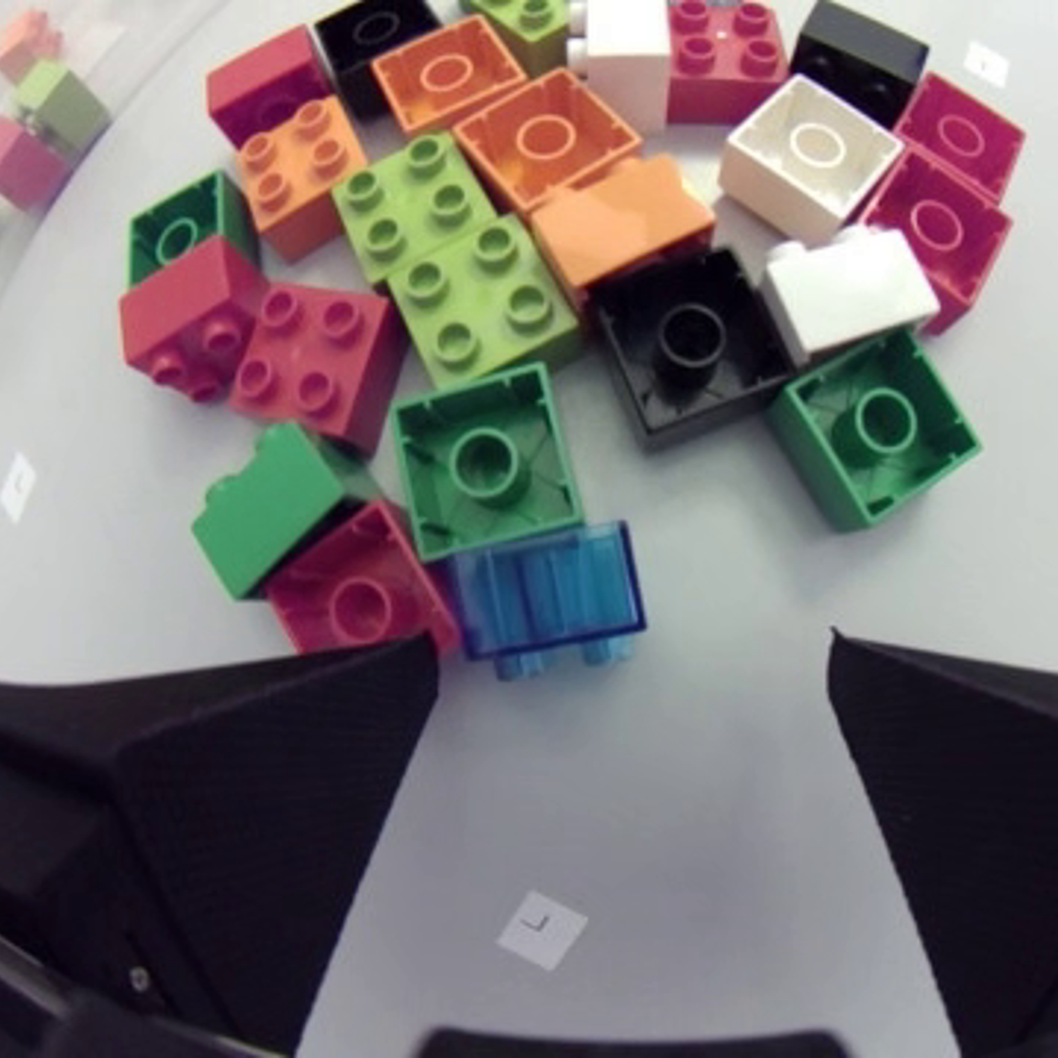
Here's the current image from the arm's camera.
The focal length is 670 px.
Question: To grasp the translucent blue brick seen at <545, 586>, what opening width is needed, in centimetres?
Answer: around 1.9 centimetres

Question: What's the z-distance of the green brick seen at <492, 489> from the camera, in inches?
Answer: around 4.7 inches

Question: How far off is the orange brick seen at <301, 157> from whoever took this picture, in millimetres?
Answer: around 138 millimetres

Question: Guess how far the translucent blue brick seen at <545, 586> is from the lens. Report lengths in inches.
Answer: around 4.4 inches

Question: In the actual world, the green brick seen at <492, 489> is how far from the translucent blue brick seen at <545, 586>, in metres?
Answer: around 0.021 metres

